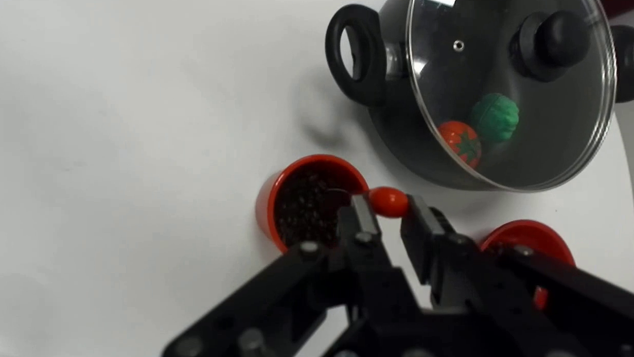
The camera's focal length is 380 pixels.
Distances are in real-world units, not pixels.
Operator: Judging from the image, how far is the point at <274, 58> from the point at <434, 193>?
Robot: I'd say 0.236 meters.
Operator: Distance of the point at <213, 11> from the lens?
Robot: Its depth is about 0.364 meters.
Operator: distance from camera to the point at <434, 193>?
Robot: Roughly 0.444 meters.
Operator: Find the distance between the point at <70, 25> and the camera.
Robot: Close to 0.323 meters.
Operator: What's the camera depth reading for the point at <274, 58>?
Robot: It's roughly 0.383 meters from the lens.
